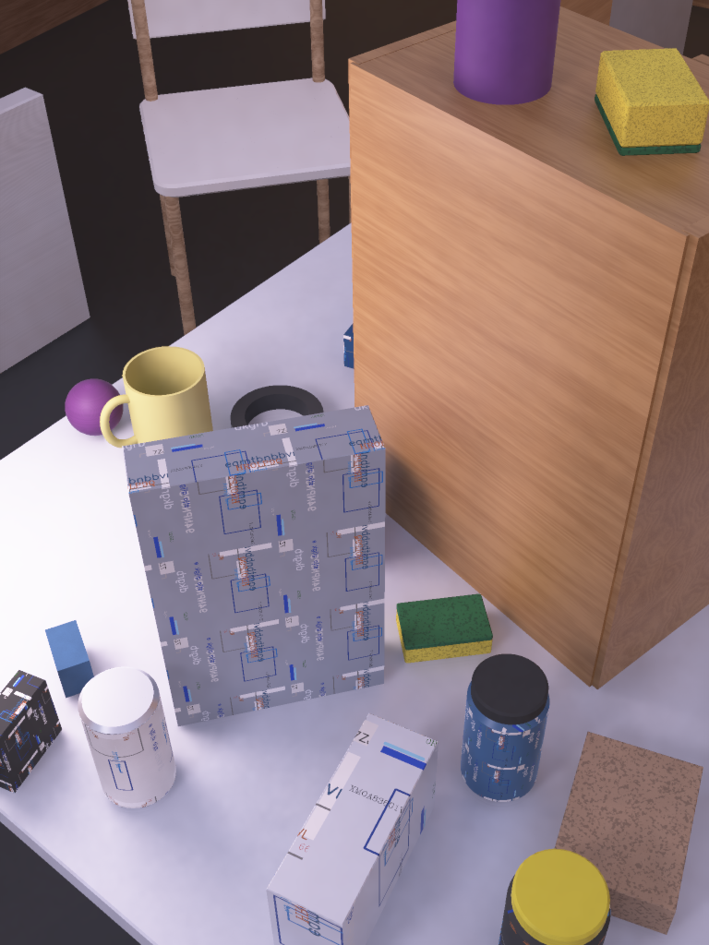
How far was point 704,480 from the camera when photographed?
958 millimetres

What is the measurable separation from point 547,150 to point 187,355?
0.580 metres

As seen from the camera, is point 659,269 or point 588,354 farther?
point 588,354

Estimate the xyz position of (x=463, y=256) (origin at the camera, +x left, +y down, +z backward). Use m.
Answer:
(-0.090, -0.177, -0.927)

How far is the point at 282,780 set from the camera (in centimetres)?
100.3

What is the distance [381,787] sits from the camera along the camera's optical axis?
881 millimetres

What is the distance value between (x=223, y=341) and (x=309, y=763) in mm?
641

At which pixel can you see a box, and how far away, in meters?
(264,559), 0.920 meters

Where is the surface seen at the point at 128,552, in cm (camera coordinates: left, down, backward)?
(24.0, 8.5, -120.4)

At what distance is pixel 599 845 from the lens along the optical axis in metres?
0.909

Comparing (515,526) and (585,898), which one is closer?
(585,898)

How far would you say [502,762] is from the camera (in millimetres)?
935

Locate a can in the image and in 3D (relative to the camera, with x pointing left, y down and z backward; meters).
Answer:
(127, 736), at (0.181, 0.212, -0.907)

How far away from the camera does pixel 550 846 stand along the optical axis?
953 mm

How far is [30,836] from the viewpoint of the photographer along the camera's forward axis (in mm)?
968

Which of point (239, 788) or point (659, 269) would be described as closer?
point (659, 269)

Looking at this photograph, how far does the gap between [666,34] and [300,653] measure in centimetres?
311.9

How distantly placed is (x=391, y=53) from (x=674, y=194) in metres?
0.300

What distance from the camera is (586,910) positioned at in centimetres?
80.0
